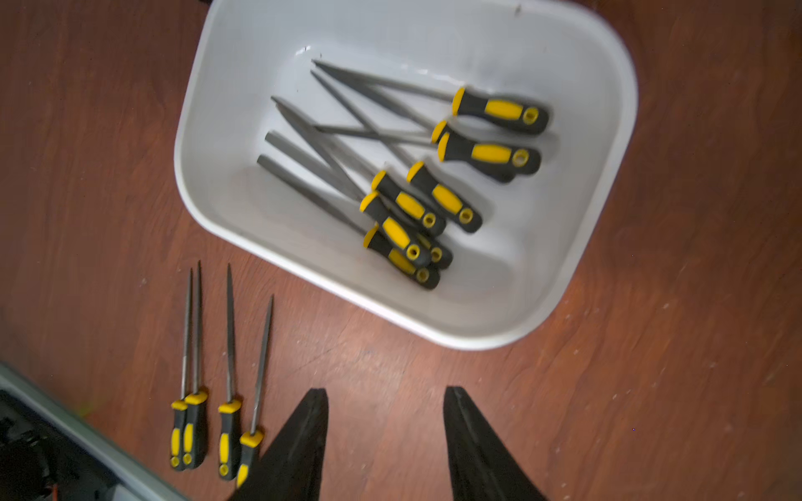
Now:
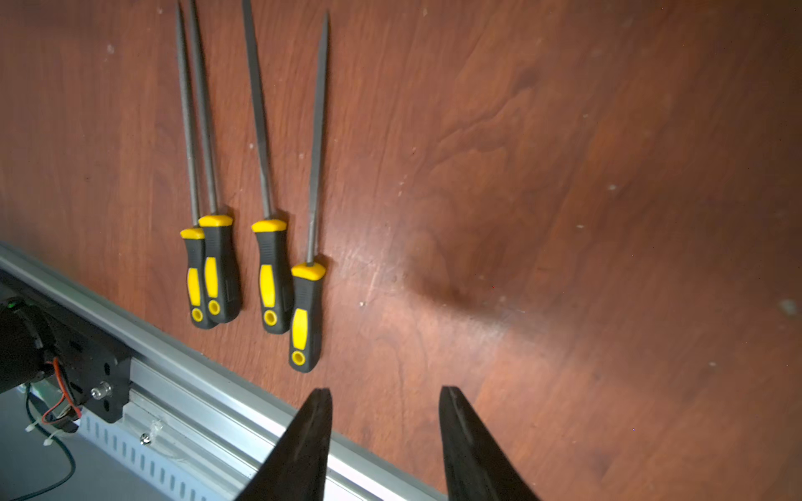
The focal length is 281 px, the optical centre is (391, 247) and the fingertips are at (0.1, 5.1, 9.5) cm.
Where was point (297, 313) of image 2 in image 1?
[241, 467]
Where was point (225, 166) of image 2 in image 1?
[207, 362]
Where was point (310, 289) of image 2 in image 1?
[251, 451]
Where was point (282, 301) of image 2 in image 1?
[233, 458]
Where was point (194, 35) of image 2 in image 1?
[198, 286]
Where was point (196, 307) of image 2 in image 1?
[175, 456]
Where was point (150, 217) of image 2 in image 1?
[151, 384]
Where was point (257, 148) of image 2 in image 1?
[227, 356]
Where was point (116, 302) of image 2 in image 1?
[114, 439]
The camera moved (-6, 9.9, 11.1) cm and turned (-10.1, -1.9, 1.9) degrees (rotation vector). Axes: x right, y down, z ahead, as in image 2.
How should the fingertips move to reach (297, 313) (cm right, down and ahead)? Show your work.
In image 1: (241, 467)
Lens distortion: small, but non-square pixels can throw off triangulation
Estimated depth ≈ 15.5 cm
Right of the camera ≈ -5.2 cm
Down from the camera ≈ 3.4 cm
Offset = (right, down, depth) − fingertips = (-5.2, 3.4, 15.5) − (0.1, 5.1, 9.5) = (-5.3, -1.7, 6.0) cm
Between the fingers? no
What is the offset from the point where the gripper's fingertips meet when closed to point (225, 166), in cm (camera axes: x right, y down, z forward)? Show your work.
In image 1: (207, 362)
Lens distortion: small, but non-square pixels can throw off triangulation
Estimated depth ≈ 16.0 cm
Right of the camera ≈ -9.4 cm
Down from the camera ≈ -4.3 cm
Offset = (right, down, depth) − fingertips = (-9.4, -4.3, 16.0) − (0.1, 5.1, 9.5) = (-9.5, -9.4, 6.5) cm
Between the fingers? no
